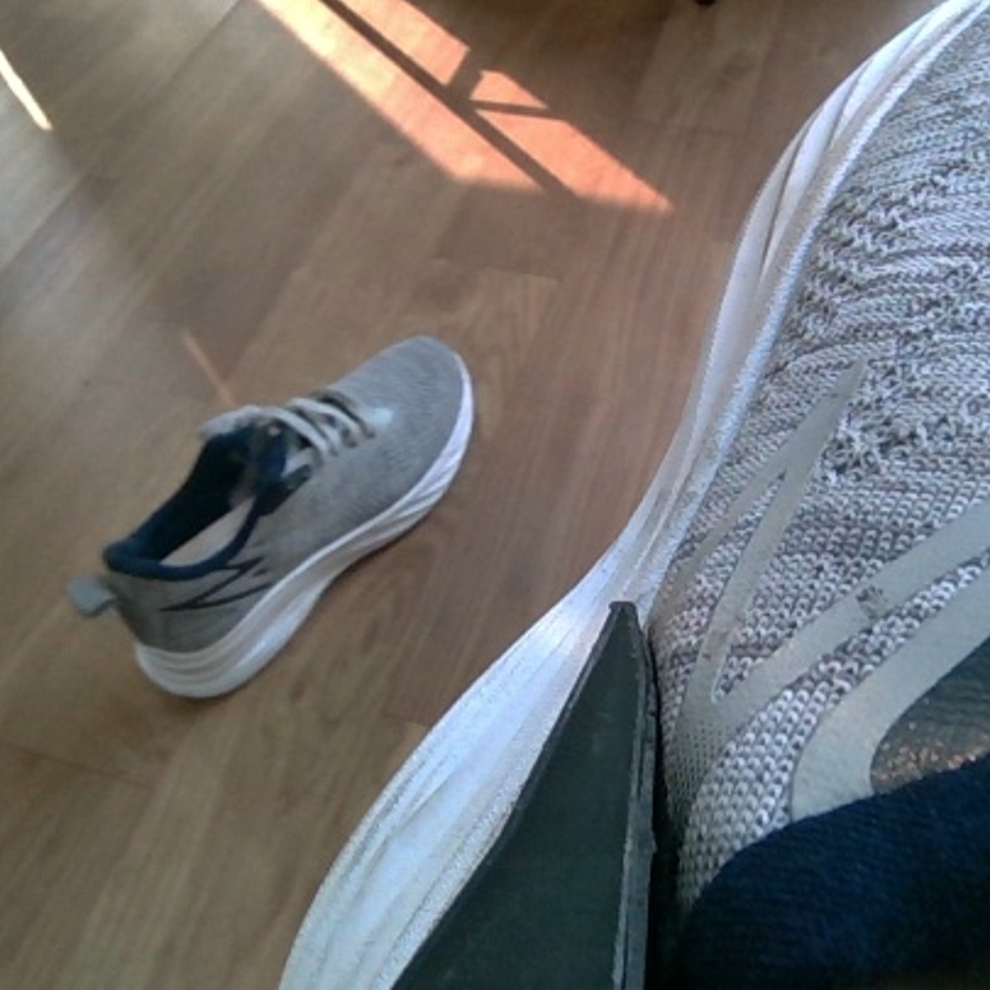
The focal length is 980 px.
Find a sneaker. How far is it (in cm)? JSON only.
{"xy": [299, 487], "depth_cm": 53.9}
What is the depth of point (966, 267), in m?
0.104
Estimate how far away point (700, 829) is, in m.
0.071
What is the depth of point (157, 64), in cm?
91.4
